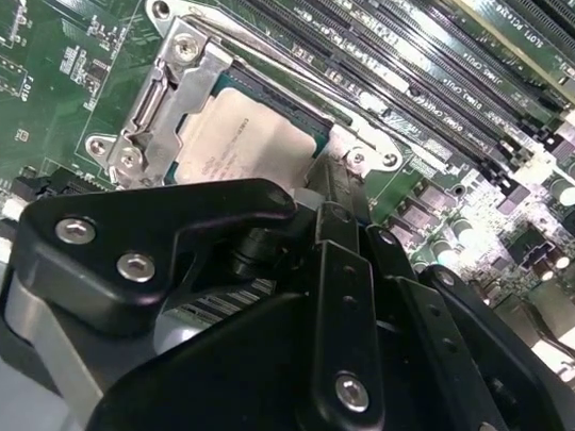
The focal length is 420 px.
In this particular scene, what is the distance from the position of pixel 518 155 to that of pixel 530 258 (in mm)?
51

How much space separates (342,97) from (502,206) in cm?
8.3

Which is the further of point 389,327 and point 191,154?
point 191,154

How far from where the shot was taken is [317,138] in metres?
0.15

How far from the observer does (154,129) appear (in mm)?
152

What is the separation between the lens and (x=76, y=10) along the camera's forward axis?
139 mm

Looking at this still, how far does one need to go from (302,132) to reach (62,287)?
99 millimetres

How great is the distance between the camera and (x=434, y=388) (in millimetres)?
73

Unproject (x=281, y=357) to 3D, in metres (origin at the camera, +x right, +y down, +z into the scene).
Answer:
(-0.001, 0.024, 0.073)

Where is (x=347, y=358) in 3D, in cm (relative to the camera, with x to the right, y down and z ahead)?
(1.0, 2.3, 6.9)

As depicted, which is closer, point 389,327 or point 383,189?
point 389,327

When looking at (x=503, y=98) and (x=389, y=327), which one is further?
(x=503, y=98)

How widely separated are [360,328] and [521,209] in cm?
12.9

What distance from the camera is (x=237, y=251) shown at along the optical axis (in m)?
0.11

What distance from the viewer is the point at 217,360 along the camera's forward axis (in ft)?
0.22

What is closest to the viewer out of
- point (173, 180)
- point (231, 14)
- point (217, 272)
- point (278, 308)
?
point (278, 308)

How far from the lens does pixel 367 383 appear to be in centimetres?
6.6

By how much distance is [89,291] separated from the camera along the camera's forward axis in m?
0.07

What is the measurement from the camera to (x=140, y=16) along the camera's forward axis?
13.9 centimetres

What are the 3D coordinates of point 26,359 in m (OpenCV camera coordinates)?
(-0.048, 0.026, 0.079)

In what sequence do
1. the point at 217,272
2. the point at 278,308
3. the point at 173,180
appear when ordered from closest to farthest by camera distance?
the point at 278,308 → the point at 217,272 → the point at 173,180

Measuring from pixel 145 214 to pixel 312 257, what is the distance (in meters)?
0.04

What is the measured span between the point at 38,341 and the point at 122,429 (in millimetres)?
30
